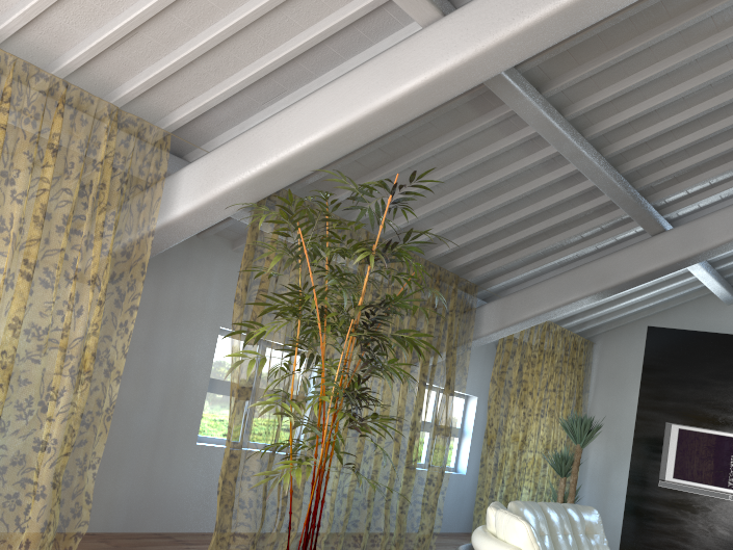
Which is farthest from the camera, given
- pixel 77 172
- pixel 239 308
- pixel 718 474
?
pixel 239 308

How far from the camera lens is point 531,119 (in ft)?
19.9

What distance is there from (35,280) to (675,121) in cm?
606

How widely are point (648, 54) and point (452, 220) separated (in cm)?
225

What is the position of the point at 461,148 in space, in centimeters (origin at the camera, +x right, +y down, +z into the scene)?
(69, -93, 675)

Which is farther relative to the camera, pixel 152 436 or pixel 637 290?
pixel 637 290

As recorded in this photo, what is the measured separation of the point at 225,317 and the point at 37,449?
306 centimetres

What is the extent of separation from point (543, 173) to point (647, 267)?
5.50ft

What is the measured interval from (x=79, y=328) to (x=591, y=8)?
643 centimetres

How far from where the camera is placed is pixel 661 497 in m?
9.49

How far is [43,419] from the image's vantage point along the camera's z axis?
9173 millimetres

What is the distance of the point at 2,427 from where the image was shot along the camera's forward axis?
29.0 feet

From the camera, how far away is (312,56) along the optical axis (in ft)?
17.5

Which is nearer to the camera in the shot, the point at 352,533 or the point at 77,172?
the point at 77,172

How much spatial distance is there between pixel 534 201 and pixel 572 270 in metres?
1.20

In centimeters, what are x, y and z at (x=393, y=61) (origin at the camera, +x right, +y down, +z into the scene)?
(14, -114, 493)

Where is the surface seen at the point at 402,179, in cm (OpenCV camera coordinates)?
(27, -73, 700)

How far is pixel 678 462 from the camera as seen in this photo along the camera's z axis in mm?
9438

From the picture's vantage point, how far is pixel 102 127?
10012mm

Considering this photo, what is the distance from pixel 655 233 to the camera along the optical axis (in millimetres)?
8461

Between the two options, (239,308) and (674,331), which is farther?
(239,308)

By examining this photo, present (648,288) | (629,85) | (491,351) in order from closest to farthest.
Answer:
(629,85)
(648,288)
(491,351)

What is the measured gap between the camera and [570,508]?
6468 mm
